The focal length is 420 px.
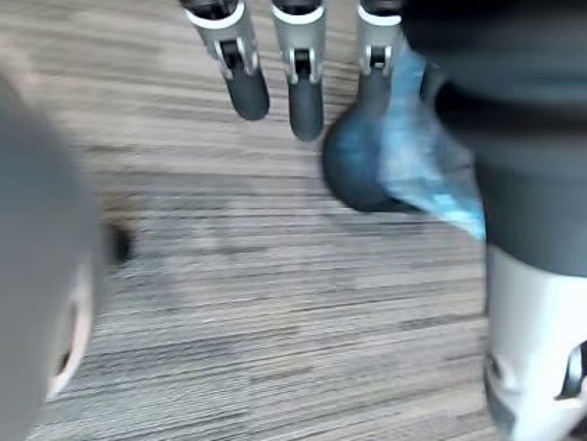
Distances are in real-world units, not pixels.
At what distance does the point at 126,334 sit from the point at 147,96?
308 millimetres

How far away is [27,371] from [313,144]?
53.6 cm

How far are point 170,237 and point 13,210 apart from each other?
1.436 ft

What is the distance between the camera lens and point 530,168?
2.21 inches

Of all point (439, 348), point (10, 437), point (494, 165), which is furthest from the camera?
point (439, 348)

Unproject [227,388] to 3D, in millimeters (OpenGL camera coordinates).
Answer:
(-88, -233, -617)

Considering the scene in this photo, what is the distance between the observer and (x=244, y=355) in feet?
2.050

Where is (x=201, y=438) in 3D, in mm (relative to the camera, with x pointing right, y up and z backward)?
(-120, -293, -605)

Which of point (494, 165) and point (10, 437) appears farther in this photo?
point (10, 437)

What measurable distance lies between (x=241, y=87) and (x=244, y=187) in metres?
0.483

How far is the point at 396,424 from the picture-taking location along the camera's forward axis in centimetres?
70.1

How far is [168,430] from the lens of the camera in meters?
0.591

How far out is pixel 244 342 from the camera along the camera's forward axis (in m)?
0.625

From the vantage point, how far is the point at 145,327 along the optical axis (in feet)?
1.915

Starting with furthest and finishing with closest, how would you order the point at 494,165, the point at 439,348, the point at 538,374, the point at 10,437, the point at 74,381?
the point at 439,348, the point at 74,381, the point at 10,437, the point at 538,374, the point at 494,165

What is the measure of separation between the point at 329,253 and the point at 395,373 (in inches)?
9.30

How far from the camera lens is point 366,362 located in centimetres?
68.6

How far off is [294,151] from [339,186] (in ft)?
0.289

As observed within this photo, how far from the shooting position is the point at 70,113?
560 mm

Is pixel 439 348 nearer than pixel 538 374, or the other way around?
pixel 538 374

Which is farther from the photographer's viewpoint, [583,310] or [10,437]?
[10,437]

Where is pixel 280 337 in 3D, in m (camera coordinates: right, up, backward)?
(-0.016, -0.171, -0.643)

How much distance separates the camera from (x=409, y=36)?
0.192 feet
